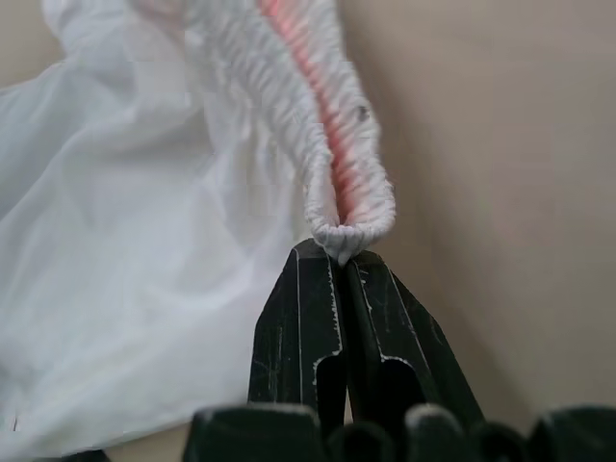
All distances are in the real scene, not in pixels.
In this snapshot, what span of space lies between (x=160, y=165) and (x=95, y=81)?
7.4 centimetres

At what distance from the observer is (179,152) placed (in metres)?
0.175

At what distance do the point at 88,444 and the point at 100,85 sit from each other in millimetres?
178

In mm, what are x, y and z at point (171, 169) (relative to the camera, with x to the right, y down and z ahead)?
(-62, -28, 179)

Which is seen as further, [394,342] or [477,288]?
[477,288]

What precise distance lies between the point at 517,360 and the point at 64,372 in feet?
0.610

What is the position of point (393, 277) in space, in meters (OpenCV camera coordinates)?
(0.017, 0.009, 0.072)

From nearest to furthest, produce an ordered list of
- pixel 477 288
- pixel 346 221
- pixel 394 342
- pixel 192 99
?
pixel 394 342
pixel 346 221
pixel 477 288
pixel 192 99

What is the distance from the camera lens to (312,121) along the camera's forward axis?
0.325ft

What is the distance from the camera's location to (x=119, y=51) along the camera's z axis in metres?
0.198

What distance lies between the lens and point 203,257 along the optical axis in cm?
16.5

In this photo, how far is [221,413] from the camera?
0.161 ft

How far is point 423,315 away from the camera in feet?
0.215

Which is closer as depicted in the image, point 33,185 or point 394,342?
point 394,342

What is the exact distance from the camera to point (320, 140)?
0.094m

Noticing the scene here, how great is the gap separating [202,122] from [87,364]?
0.395 ft

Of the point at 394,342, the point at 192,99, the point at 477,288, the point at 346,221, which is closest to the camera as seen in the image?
the point at 394,342

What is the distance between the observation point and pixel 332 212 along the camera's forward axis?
8.2 cm

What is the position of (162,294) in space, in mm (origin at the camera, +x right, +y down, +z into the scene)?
(-63, 29, 170)

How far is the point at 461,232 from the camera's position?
0.125 m

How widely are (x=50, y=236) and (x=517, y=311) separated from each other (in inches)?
9.00

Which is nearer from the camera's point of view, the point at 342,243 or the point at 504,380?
the point at 342,243

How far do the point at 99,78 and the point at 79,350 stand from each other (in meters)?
0.144
